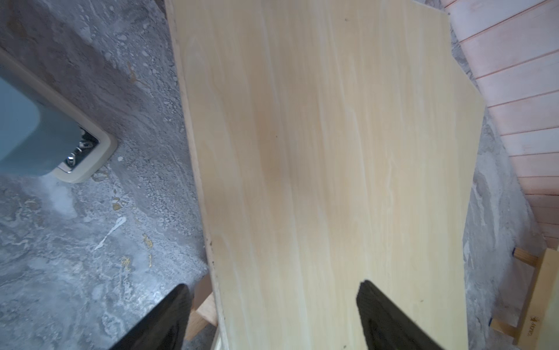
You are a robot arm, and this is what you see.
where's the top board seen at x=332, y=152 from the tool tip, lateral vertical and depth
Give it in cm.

right: 5 centimeters, up: 4 centimeters, forward: 8 centimeters

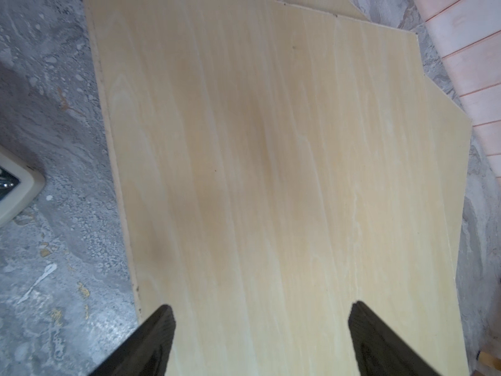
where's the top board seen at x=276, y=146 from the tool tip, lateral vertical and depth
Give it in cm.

right: 1 centimeter, up: 5 centimeters, forward: 9 centimeters

